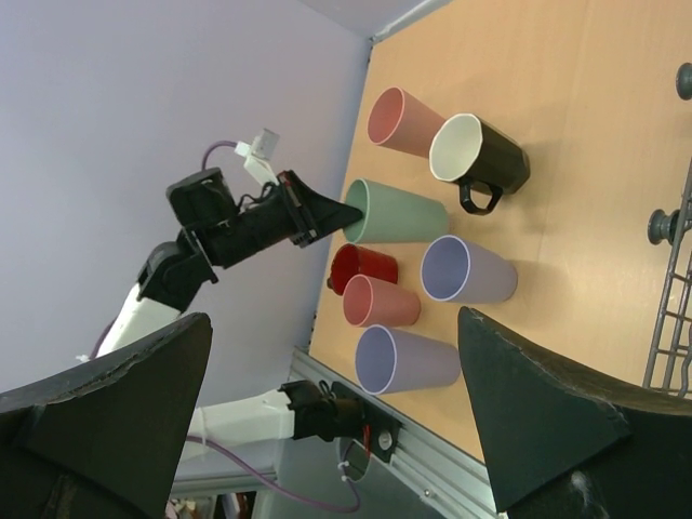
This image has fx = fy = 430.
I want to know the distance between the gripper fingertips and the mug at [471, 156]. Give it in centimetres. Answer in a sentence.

Measured from the fingertips, the mug at [471, 156] is 43.0 cm away.

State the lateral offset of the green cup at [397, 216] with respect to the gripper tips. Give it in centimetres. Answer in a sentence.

The side-to-side move that centers the gripper on the green cup at [397, 216] is 7.1 cm to the right.

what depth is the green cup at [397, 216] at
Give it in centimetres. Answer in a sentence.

From the lens, the green cup at [397, 216] is about 56.1 cm away.

